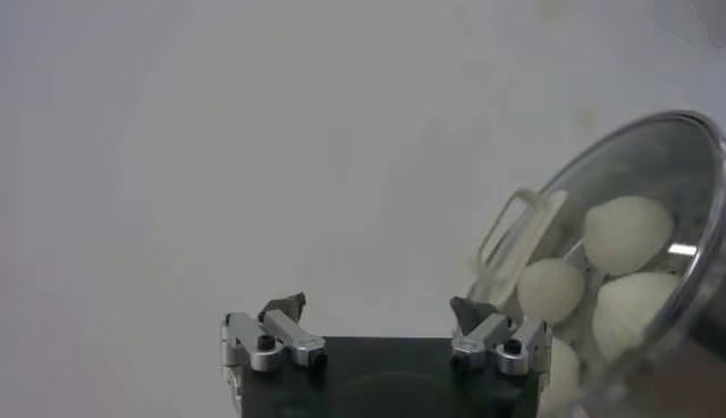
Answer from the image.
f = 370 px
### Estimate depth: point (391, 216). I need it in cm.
67.3cm

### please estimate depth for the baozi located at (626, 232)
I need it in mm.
362mm

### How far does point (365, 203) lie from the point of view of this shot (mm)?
676mm

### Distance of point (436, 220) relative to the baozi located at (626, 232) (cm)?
33.5cm

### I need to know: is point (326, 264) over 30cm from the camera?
Yes

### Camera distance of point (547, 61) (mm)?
691mm

